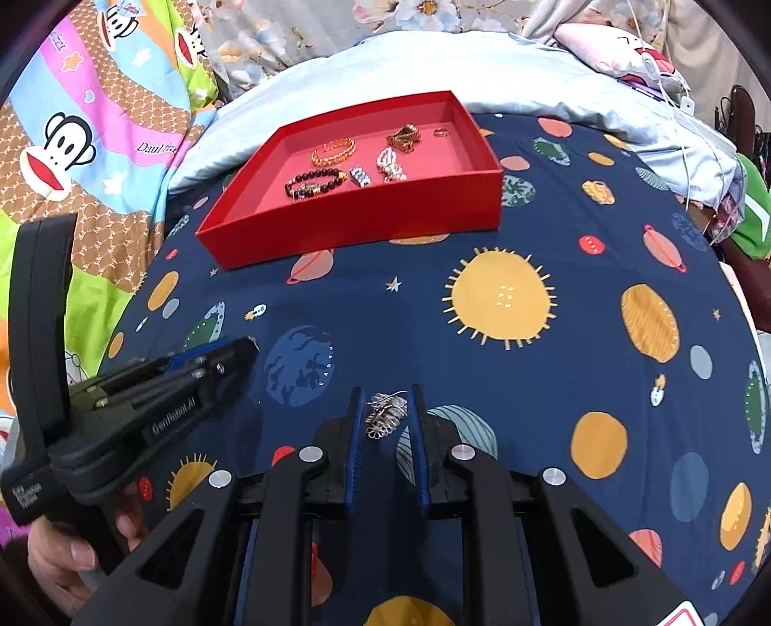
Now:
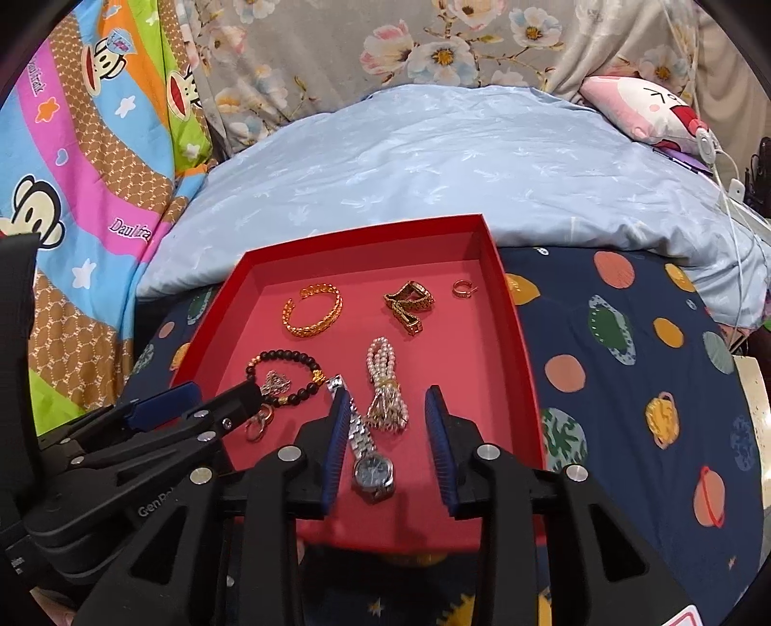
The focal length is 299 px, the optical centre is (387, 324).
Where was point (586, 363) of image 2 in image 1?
[531, 160]
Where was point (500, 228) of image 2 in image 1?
[466, 102]
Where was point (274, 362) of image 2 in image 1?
[307, 180]
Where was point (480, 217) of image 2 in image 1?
[450, 92]
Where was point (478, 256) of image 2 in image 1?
[451, 117]
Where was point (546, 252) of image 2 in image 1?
[500, 115]
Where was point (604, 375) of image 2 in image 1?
[546, 166]
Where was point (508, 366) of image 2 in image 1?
[471, 152]
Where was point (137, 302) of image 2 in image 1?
[169, 196]
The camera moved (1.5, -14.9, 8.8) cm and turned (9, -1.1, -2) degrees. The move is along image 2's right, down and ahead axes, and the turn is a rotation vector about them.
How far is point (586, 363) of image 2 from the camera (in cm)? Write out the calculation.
Match in image 1: (531, 160)
Lens distortion: too large to triangulate
Estimated depth ≈ 17.6 cm
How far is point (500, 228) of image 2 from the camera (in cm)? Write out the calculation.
Match in image 1: (466, 102)
Lens distortion: too large to triangulate
Estimated depth ≈ 25.4 cm
